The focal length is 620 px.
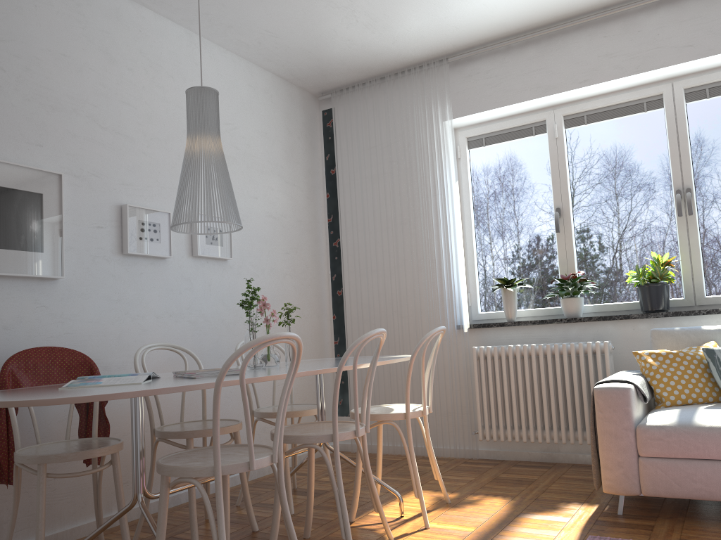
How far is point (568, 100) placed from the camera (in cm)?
435

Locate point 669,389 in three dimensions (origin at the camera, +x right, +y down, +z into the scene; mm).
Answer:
(1538, 540, 3111)

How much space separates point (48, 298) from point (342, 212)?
2468 millimetres

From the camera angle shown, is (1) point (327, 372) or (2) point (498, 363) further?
(2) point (498, 363)

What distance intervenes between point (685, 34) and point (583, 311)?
1.83 meters

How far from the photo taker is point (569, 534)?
8.76 feet

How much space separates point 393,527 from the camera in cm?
290

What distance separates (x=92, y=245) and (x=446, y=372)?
2.47 m

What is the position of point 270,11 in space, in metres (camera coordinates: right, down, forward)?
(-0.55, -1.65, 3.82)

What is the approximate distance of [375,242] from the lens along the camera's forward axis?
15.7 ft

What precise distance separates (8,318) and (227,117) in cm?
202

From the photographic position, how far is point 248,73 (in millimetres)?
4464

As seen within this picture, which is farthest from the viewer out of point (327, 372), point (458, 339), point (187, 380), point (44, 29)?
point (458, 339)

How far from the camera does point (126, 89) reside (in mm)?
3522

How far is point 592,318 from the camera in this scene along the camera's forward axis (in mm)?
3989

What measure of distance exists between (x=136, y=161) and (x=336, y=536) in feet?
7.49

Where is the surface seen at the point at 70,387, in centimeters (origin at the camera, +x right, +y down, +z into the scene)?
(-97, 36, 208)

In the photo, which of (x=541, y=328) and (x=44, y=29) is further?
(x=541, y=328)

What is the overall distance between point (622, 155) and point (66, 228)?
3.46 meters

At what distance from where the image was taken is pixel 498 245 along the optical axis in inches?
182

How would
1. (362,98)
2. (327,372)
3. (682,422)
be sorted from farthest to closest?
(362,98) → (682,422) → (327,372)

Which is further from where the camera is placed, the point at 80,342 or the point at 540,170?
the point at 540,170

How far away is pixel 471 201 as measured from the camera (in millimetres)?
4724
